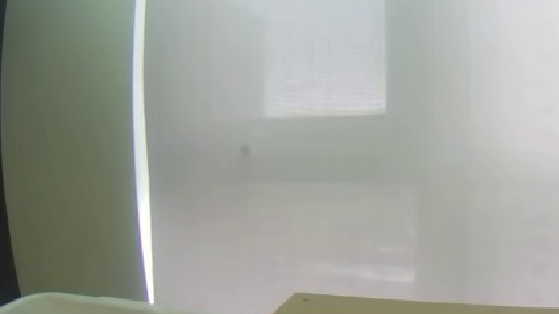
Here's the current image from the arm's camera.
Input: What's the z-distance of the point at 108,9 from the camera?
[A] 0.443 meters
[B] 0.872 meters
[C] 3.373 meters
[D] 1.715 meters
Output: [B]
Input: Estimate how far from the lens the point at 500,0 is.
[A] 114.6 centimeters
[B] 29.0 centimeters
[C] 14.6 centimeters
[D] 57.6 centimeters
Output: [D]
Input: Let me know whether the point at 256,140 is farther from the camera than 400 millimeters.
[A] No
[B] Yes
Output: [B]
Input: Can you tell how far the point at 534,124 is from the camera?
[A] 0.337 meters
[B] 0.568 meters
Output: [B]
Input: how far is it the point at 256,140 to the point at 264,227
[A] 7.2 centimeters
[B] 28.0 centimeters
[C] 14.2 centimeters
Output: [C]
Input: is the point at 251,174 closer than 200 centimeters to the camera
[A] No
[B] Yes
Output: [B]
